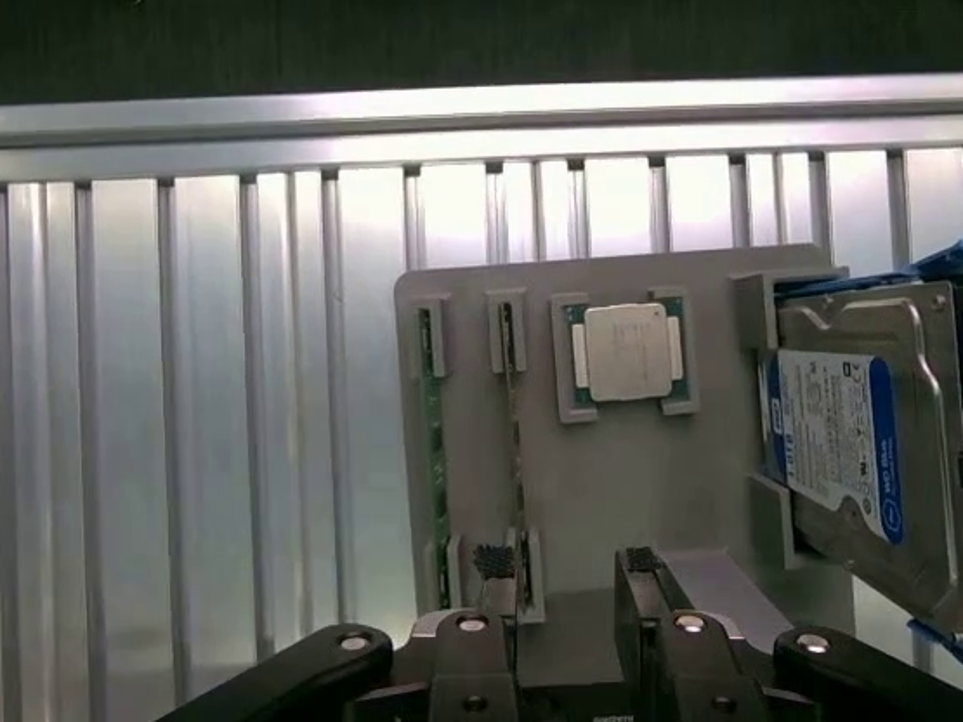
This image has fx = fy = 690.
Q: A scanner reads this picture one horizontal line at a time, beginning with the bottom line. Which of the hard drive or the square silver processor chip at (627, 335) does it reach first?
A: the hard drive
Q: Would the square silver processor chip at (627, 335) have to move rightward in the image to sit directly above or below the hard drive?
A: yes
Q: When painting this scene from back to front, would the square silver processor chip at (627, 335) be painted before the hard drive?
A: yes
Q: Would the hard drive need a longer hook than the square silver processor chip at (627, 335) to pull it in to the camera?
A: no
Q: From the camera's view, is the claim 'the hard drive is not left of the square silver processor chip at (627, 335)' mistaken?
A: no
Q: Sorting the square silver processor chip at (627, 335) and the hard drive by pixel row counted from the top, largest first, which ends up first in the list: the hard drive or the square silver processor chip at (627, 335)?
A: the hard drive
